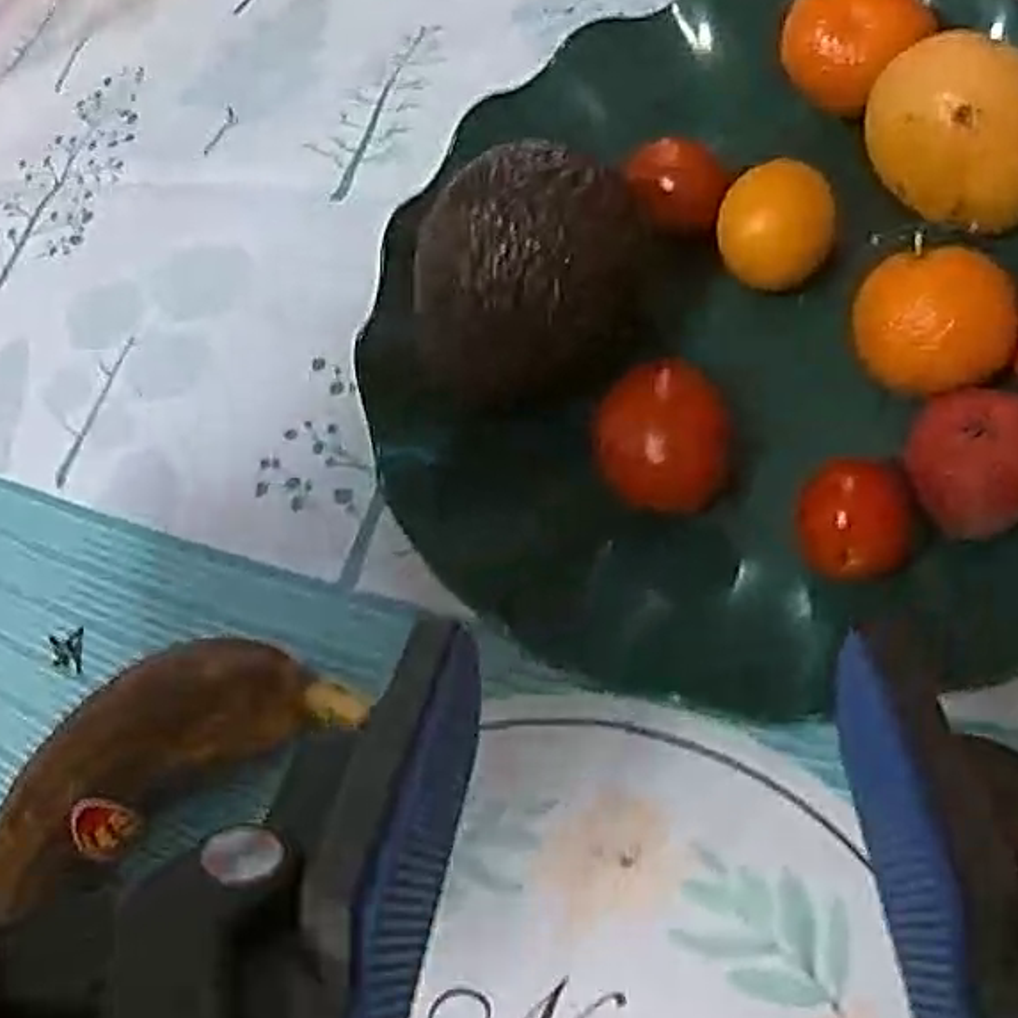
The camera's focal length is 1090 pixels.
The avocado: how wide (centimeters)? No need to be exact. 6 cm.
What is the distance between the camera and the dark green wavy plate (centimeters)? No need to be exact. 25 cm.
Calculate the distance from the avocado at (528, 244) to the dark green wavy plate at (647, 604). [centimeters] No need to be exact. 9 cm.
